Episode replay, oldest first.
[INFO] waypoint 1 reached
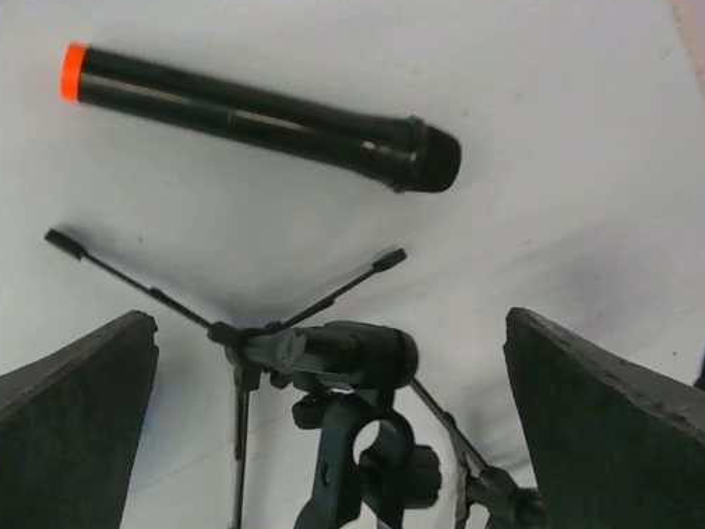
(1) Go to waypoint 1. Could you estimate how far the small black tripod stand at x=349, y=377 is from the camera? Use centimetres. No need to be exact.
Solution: around 16 centimeters
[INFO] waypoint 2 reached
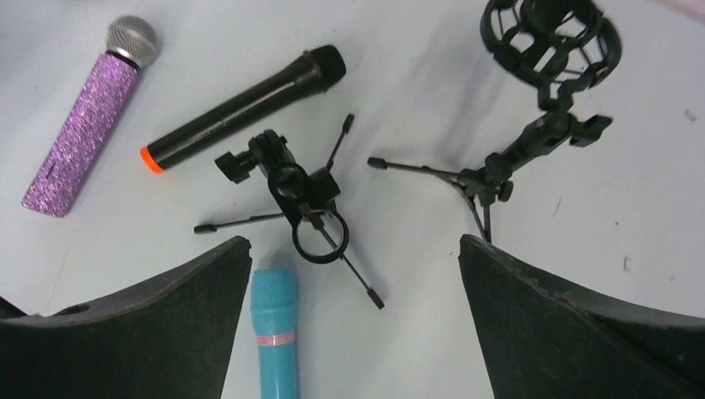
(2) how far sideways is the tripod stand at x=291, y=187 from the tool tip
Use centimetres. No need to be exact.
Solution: 3 centimeters left
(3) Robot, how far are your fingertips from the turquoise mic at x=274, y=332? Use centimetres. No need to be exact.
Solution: around 22 centimeters
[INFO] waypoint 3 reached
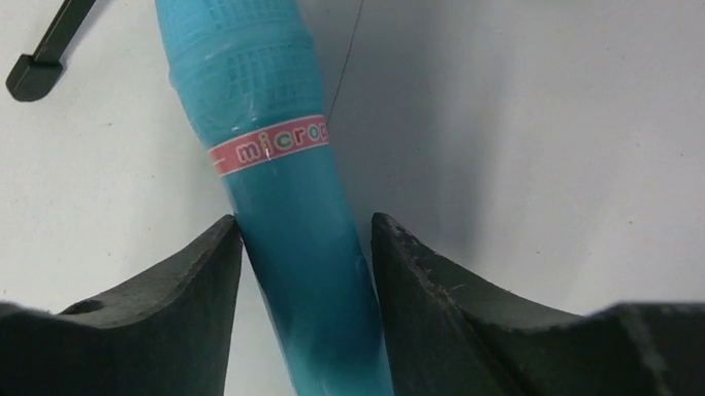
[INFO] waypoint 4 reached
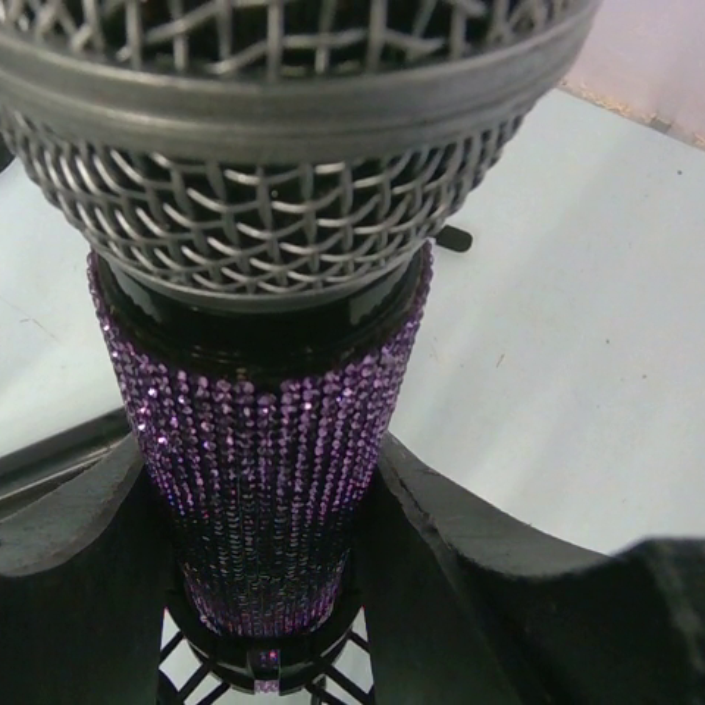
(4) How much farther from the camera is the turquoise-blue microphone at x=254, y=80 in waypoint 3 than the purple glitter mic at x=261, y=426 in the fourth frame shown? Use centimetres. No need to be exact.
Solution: 5 centimeters
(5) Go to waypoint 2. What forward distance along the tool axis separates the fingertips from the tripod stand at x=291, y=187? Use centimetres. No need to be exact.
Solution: around 4 centimeters
